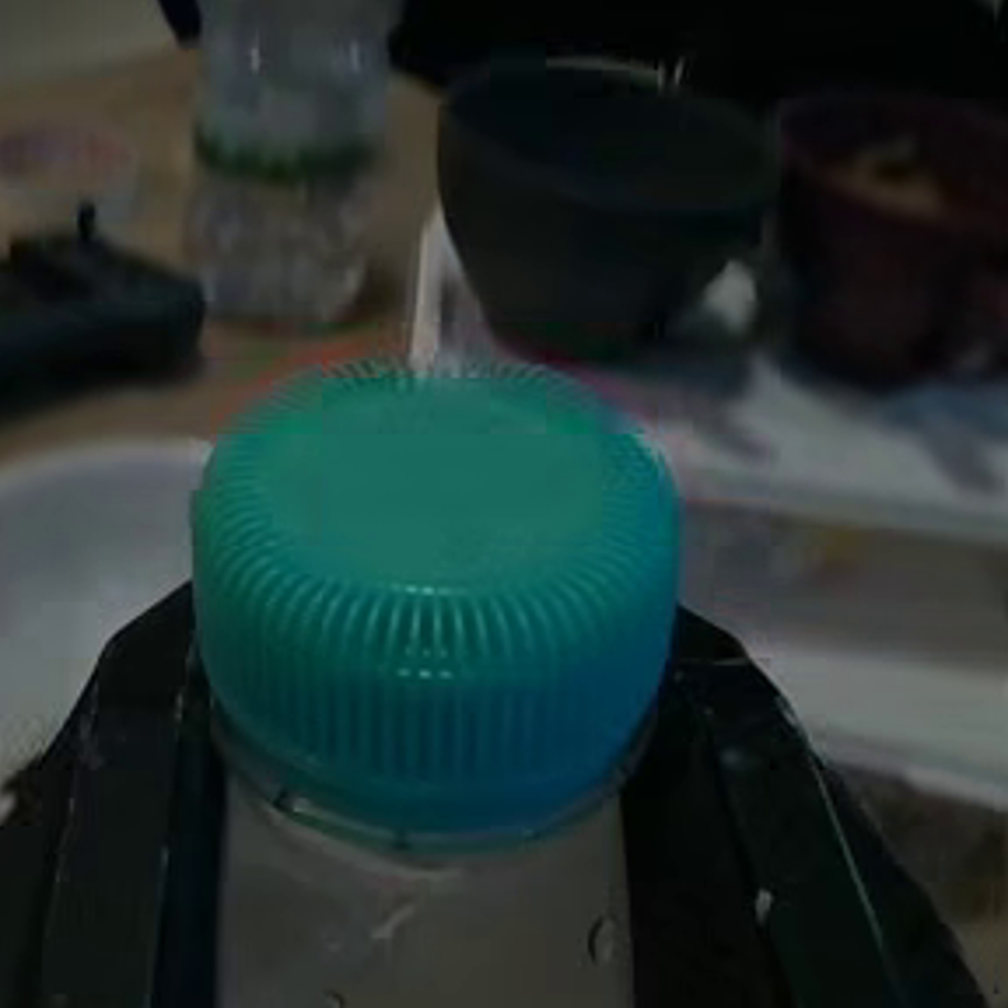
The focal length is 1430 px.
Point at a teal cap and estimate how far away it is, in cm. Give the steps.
Pixel: (435, 579)
Opposite edges: (201, 610), (673, 610)
Apparent size = 673 - 201 = 472 px
True size ≈ 2.6 cm
Distance from the camera = focal length · true size / apparent size = 1430 · 2.6 / 472 = 7.9 cm
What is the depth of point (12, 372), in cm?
52.2
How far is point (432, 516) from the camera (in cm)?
7.9
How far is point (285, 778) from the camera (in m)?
0.08
